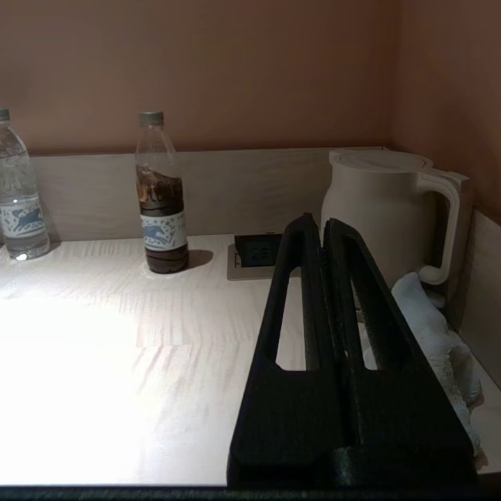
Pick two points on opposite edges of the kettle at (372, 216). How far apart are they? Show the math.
Real span ~ 17.3 cm
Edge pixels: (321, 209), (466, 229)
Span in pixels = sqrt((466 - 321)**2 + (229 - 209)**2) = 146 px
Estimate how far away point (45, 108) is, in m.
0.71
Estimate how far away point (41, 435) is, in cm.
39.1
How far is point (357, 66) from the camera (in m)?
0.72
